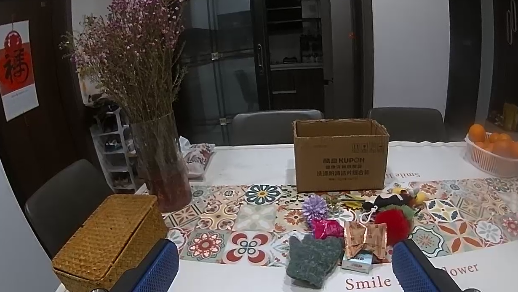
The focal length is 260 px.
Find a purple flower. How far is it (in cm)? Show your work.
Position in the image: (316, 208)
Edge pixels: (302, 214), (326, 202)
Size in pixels = √((326 - 302)² + (214 - 202)²) = 27 px
Physical size ≈ 5.7 cm
Depth = focal length × physical size / size in pixels = 260 × 5.7 / 27 = 54.9 cm
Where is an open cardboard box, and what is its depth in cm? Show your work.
Position in the image: (341, 155)
Edge pixels: (294, 157), (388, 153)
Size in pixels = √((388 - 294)² + (157 - 153)²) = 94 px
Physical size ≈ 23.1 cm
Depth = focal length × physical size / size in pixels = 260 × 23.1 / 94 = 63.9 cm
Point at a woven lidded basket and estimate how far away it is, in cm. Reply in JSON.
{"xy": [109, 246], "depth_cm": 37.3}
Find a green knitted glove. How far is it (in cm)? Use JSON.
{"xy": [313, 258], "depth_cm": 41.3}
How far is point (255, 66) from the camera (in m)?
1.712
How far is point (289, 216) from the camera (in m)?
0.588
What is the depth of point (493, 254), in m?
0.391
